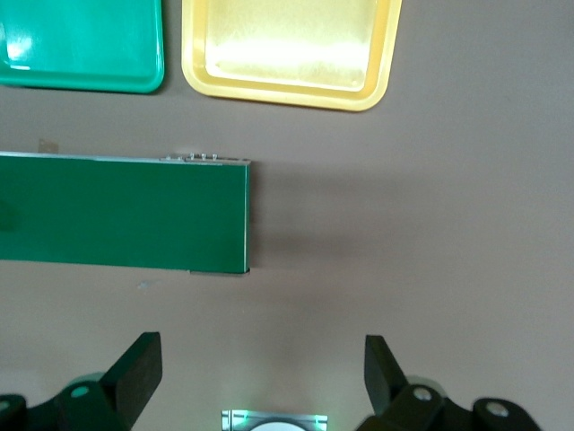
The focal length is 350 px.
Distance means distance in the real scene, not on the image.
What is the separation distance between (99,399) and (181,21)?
475 mm

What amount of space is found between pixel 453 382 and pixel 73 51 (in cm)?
79.3

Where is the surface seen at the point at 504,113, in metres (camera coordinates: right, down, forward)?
(0.296, -0.142, 0.473)

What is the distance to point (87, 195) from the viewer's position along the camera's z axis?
0.453 meters

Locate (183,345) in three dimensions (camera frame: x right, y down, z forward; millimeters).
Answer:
(-186, 225, 606)

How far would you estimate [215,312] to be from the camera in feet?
1.916

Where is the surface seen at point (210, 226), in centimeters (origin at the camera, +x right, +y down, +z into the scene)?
(-10.6, 1.3, 46.5)

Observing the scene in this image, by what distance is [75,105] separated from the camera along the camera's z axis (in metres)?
0.489

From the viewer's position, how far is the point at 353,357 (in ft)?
1.972

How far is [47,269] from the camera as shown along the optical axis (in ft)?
1.872

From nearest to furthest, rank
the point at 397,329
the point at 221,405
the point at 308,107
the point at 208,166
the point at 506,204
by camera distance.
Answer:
the point at 208,166 → the point at 308,107 → the point at 506,204 → the point at 397,329 → the point at 221,405

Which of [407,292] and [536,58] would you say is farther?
[407,292]

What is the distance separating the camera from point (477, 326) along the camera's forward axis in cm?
57.4

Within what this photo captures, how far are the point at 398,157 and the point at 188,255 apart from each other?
1.068 feet

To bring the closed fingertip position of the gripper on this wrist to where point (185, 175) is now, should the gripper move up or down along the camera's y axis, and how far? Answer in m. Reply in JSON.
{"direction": "up", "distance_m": 0.113}

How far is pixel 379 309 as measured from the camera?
1.872 ft

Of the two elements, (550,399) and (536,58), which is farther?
(550,399)

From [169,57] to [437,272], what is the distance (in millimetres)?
505

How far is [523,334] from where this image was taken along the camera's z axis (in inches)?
22.65

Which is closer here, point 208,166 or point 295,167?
point 208,166

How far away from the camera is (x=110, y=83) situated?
0.458m

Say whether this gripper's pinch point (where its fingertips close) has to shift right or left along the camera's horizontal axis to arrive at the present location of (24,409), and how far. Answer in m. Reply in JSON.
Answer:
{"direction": "left", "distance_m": 0.068}

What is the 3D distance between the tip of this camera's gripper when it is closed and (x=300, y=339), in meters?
0.456

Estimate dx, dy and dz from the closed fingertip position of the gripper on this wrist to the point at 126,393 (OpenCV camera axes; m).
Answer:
(-0.045, 0.001, -0.046)

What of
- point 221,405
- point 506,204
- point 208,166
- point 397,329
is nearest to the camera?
point 208,166

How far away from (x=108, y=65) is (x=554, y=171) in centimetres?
64.5

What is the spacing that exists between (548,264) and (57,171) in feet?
2.370
